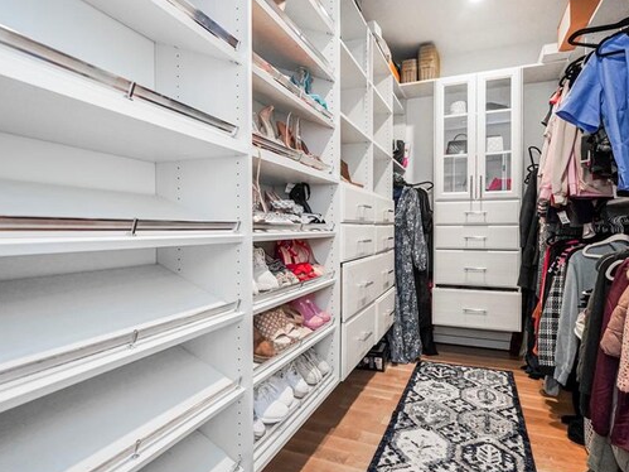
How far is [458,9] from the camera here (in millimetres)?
2556

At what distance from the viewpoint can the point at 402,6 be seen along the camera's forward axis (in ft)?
8.30

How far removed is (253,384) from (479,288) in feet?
7.62

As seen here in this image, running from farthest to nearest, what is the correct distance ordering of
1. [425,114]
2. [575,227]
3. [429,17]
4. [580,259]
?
[425,114] → [429,17] → [575,227] → [580,259]

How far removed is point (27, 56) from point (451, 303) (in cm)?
297

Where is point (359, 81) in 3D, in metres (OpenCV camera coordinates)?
(0.28, -0.97, 2.30)

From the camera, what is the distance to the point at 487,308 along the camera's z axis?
9.38ft

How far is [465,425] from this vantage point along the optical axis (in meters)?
1.91

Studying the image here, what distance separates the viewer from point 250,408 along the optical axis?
3.65 ft

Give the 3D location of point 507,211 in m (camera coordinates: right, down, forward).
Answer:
(1.46, -0.19, 2.80)

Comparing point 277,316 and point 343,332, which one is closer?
point 277,316

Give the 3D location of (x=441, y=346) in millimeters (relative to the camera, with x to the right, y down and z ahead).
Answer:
(1093, 945, 3194)

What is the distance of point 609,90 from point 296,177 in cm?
126

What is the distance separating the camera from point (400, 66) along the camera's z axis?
3.33 meters

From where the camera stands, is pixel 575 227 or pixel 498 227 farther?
pixel 498 227

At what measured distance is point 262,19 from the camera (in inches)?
50.1

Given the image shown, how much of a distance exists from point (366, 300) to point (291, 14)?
4.89ft

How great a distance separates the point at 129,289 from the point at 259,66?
0.79 m

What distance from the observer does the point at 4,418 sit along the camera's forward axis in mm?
727

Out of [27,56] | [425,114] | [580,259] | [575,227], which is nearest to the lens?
[27,56]

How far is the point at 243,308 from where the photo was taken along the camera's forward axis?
3.60 feet

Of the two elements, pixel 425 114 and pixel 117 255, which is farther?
pixel 425 114

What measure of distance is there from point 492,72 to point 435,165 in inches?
31.6
